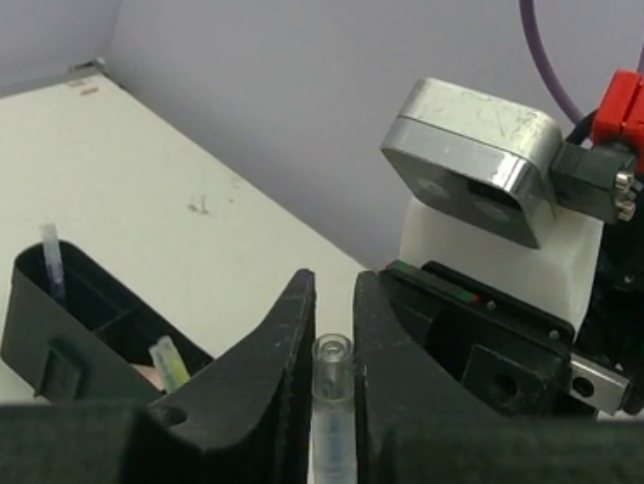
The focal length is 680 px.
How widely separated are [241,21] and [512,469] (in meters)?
0.86

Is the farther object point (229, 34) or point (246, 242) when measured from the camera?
point (229, 34)

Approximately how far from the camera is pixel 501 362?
176 mm

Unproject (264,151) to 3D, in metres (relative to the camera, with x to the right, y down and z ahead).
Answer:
(-0.074, -0.119, 0.892)

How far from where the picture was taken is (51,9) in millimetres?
832

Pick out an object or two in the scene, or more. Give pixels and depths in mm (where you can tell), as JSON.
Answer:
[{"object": "black organiser tray", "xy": [46, 322], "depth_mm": 500}, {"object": "highlighter", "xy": [337, 465]}]

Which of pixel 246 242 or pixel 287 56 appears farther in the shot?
pixel 287 56

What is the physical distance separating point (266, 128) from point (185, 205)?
162mm

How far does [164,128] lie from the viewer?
880 mm

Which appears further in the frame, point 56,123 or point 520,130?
point 56,123

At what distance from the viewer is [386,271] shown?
207 millimetres

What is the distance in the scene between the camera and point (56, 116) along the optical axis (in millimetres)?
812

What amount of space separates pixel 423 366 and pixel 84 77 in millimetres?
898

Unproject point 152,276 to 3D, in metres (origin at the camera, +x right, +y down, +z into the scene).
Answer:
(-0.165, 0.033, 0.681)

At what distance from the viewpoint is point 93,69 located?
0.95 metres

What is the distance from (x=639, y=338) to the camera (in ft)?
0.91

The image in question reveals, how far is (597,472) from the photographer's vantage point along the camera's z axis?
0.106 ft

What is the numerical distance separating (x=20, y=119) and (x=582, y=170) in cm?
75.5
